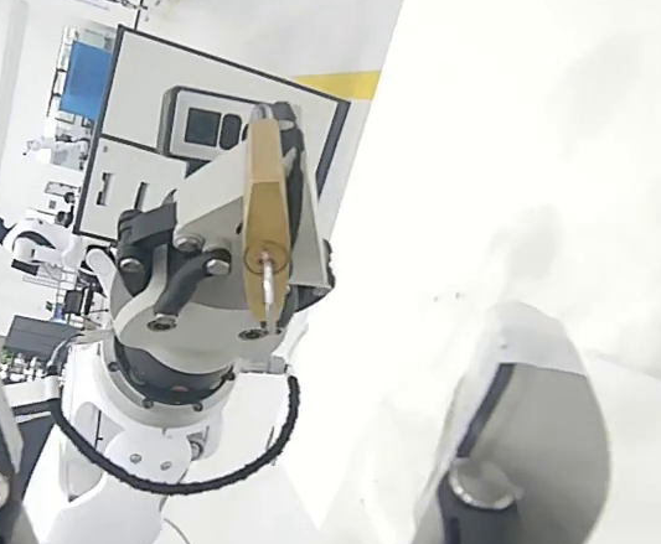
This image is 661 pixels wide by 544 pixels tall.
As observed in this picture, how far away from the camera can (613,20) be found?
1.208 ft

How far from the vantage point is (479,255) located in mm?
417

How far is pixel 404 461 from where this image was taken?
0.43m

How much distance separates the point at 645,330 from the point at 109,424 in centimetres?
26.6

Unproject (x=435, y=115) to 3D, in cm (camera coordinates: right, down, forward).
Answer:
(8.5, -11.9, 50.5)

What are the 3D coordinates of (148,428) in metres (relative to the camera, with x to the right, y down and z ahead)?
(-0.091, 0.084, 0.305)

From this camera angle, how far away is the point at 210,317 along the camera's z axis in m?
0.25

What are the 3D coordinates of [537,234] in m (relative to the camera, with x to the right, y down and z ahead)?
(0.121, -0.019, 0.379)

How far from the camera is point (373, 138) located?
0.59 metres

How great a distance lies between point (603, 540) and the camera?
0.29 m

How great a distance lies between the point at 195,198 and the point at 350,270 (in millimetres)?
346

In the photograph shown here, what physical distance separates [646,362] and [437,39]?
1.082ft

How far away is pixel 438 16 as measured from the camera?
53.7cm

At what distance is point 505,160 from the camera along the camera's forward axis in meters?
0.42

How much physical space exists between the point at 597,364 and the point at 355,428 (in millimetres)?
227

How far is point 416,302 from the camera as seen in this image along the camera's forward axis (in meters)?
0.47
